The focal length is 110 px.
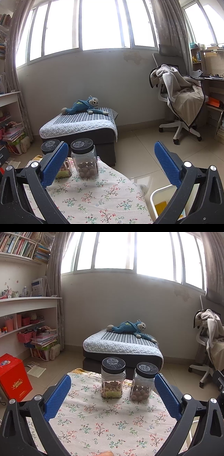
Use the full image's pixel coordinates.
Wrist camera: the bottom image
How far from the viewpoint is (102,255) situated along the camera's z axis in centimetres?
100.1

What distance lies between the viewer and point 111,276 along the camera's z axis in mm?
1059

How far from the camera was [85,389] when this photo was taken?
46.2 cm

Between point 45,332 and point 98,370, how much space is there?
2.614ft

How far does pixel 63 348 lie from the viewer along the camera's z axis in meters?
1.36

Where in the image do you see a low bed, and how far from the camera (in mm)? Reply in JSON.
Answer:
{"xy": [123, 347], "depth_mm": 694}

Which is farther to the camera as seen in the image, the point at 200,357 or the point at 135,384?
the point at 200,357

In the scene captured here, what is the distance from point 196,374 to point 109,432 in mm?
1318

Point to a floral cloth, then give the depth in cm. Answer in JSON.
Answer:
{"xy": [98, 421], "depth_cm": 30.8}

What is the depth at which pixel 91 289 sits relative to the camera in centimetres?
113.6

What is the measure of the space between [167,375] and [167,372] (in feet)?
0.20

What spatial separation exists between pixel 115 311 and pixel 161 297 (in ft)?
1.86

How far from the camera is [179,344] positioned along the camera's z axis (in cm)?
119.6

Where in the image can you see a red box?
(11, 376)

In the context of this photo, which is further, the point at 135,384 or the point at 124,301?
the point at 124,301

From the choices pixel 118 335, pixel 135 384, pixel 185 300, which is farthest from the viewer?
pixel 185 300

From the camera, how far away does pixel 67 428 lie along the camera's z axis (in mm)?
257

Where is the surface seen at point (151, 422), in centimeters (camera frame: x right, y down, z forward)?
(15.1, 29.8, 30.4)

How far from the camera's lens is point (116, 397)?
42.5 cm

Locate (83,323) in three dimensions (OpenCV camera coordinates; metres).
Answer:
(-0.354, -0.262, 1.283)
